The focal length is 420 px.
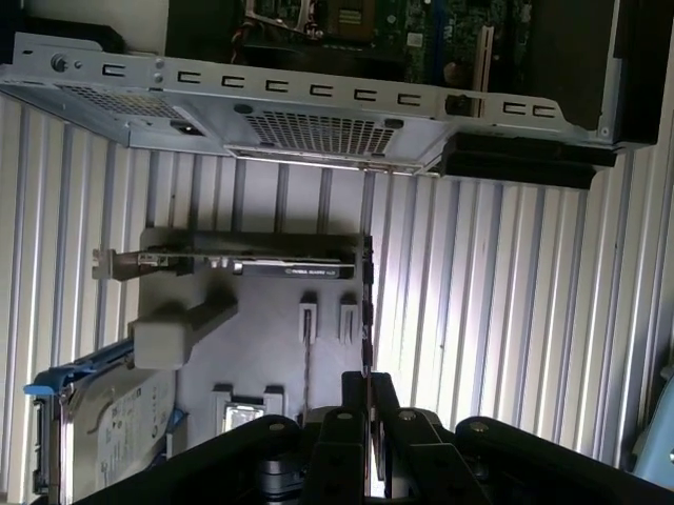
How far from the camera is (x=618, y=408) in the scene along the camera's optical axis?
390mm

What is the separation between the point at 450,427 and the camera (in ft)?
1.278

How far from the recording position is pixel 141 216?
0.375 m

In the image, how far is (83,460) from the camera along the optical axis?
0.245 m

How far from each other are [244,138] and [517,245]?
0.258 meters

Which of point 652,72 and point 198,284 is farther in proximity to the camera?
point 198,284

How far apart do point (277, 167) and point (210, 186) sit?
0.208 feet

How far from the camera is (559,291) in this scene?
1.265 ft

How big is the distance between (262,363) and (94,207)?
0.682 feet

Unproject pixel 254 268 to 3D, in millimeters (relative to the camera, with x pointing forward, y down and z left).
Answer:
(300, 9, 60)

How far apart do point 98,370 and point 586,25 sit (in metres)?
0.370

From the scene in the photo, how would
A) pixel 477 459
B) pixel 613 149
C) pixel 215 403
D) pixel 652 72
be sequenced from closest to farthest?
pixel 477 459 < pixel 652 72 < pixel 613 149 < pixel 215 403

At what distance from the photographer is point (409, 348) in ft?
1.262

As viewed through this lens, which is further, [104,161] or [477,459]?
[104,161]

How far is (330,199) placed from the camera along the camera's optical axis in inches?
14.80

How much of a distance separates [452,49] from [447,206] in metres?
0.137

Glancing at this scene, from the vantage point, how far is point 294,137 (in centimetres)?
27.4

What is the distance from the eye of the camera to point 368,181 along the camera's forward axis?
37.5 cm

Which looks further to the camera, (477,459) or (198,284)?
(198,284)

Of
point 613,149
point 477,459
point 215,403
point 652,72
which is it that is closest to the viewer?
point 477,459

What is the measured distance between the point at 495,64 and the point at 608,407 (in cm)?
33.4

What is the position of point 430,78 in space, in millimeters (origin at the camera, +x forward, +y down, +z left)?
(363, -157, -81)

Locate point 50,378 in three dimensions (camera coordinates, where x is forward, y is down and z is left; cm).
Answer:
(22.4, 6.6, 15.7)
